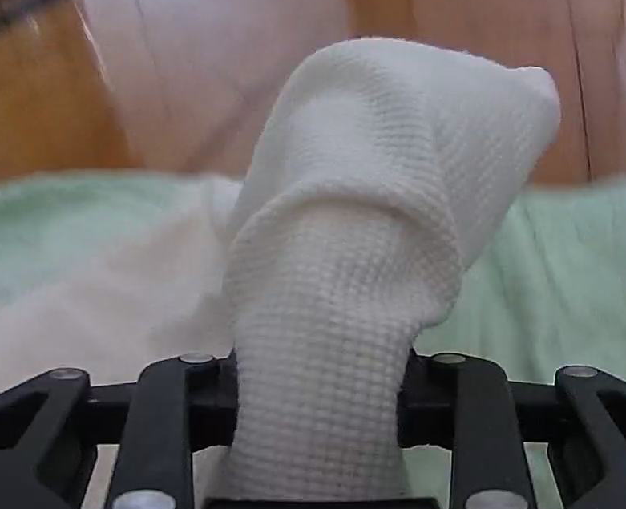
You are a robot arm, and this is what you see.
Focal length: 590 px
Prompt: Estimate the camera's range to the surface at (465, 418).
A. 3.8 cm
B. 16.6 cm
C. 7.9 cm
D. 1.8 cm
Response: C

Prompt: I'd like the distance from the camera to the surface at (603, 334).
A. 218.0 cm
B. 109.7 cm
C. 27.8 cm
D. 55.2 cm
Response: C

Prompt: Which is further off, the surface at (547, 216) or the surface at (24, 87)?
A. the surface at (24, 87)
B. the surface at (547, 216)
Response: A

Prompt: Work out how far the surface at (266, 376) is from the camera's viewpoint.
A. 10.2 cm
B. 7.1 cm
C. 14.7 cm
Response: A

